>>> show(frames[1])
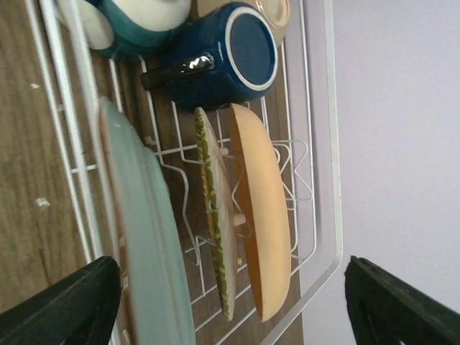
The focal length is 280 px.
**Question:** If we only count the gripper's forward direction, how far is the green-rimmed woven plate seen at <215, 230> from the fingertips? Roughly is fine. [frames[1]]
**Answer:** about 65mm

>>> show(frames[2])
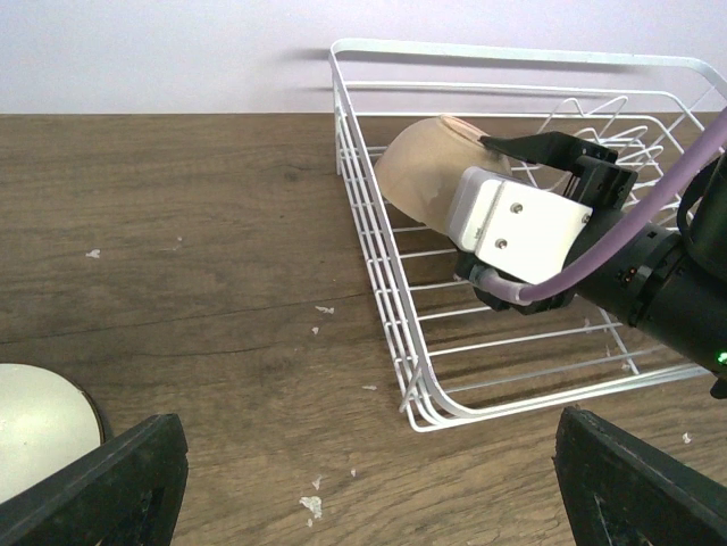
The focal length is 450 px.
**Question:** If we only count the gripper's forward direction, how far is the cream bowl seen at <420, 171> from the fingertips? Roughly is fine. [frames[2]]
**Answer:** about 236mm

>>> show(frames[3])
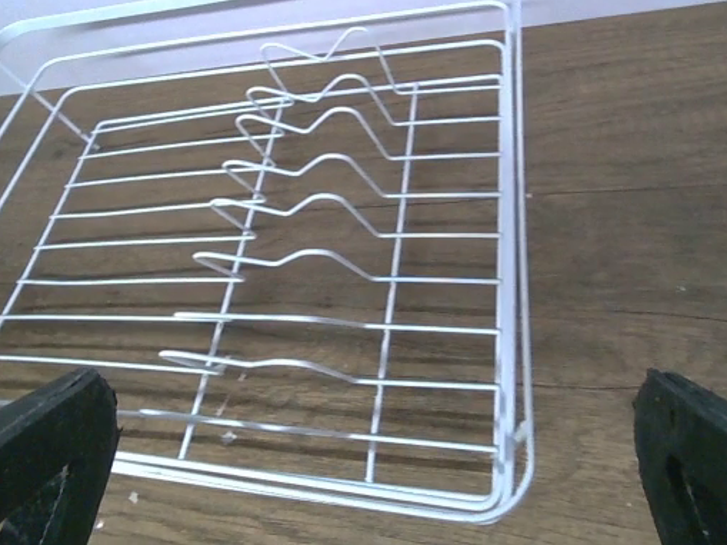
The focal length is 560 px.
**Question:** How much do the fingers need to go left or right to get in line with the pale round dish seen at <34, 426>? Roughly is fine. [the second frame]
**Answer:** left 173mm

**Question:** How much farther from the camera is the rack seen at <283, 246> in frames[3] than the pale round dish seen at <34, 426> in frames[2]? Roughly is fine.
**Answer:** 167mm

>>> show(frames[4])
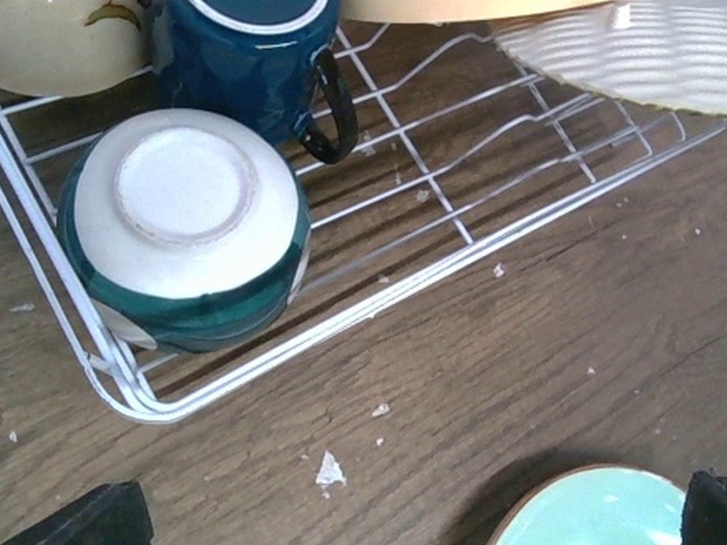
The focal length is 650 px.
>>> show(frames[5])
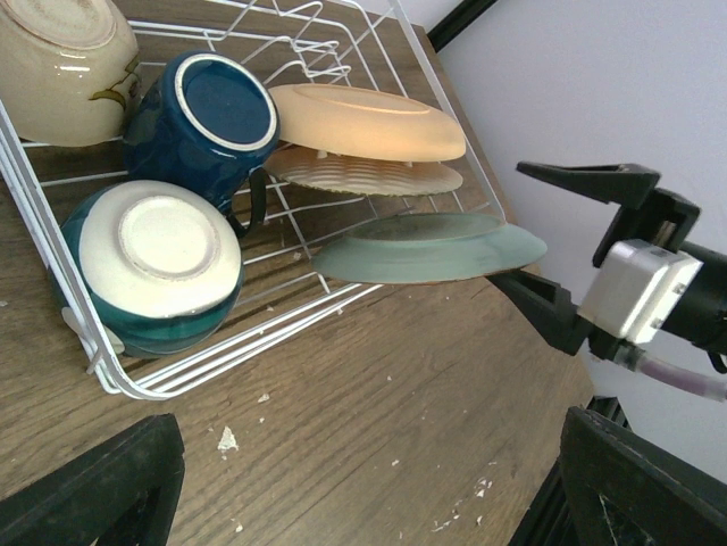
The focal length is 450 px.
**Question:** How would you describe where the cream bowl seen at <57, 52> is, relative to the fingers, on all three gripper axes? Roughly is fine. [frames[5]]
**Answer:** left 182mm, up 83mm and forward 217mm

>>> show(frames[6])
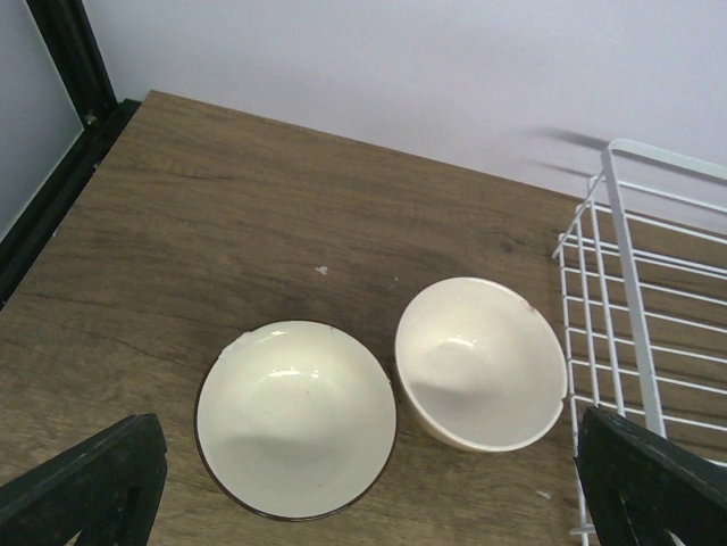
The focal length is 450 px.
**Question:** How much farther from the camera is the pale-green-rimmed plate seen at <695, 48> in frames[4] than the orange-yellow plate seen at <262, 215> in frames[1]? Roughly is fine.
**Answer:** 76mm

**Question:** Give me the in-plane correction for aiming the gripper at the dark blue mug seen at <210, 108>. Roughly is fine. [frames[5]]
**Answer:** left 101mm and up 50mm

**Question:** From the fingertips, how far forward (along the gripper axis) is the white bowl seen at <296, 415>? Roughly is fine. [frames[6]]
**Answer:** about 143mm

